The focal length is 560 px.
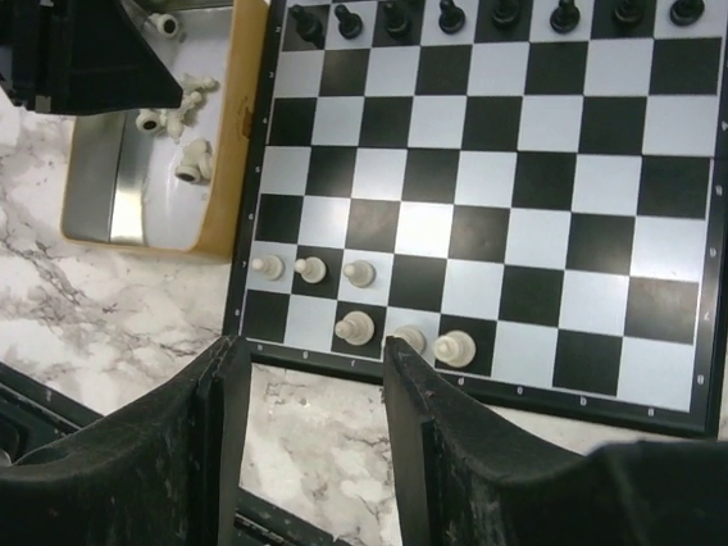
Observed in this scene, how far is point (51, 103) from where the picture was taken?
26.4 centimetres

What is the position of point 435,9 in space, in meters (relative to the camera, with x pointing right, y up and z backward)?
(0.042, 0.159, -0.338)

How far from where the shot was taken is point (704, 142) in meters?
0.290

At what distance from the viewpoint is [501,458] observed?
0.231ft

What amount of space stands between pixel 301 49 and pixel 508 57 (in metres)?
0.132

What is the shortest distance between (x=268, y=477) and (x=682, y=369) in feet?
0.811

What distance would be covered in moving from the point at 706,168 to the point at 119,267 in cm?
37.9

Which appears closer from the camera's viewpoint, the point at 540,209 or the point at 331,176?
the point at 540,209

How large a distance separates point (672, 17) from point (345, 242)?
8.32 inches

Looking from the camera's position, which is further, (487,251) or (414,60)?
(414,60)

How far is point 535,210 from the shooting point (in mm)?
310

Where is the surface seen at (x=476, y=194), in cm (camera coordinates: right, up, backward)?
(6.3, 4.5, -32.0)

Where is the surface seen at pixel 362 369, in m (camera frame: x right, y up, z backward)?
(-0.002, -0.057, -0.328)

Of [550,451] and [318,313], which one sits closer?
[550,451]

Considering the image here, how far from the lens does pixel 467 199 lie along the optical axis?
32.1 centimetres

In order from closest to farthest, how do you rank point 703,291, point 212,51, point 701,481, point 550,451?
point 701,481
point 550,451
point 703,291
point 212,51

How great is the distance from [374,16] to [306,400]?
0.809 feet

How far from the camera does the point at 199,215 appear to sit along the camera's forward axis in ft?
1.276

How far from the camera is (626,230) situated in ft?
0.970

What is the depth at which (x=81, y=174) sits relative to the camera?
0.379 meters

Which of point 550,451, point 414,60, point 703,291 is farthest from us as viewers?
point 414,60

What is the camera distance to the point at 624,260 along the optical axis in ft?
0.966

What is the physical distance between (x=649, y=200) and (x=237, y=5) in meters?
0.265
